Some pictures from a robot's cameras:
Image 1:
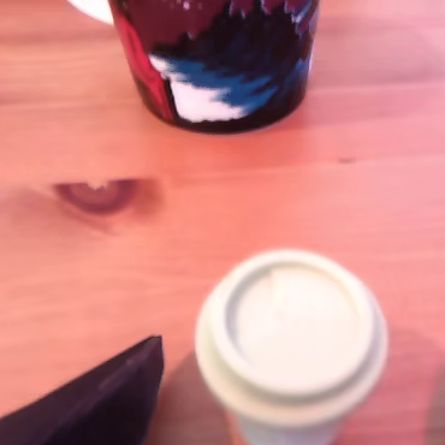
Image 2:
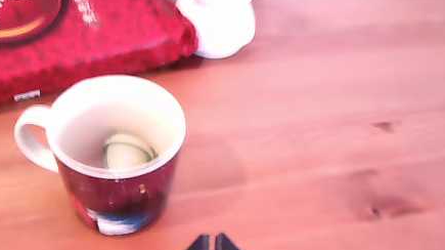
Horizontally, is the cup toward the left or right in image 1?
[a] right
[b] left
a
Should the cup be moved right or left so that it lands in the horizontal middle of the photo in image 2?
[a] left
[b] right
b
